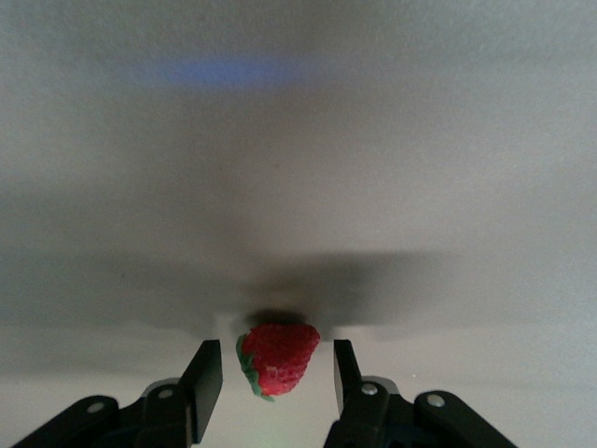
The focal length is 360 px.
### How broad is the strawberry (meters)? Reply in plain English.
The strawberry is approximately 0.035 meters in width.

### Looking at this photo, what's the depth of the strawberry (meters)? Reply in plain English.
The strawberry is at a depth of 0.145 meters.

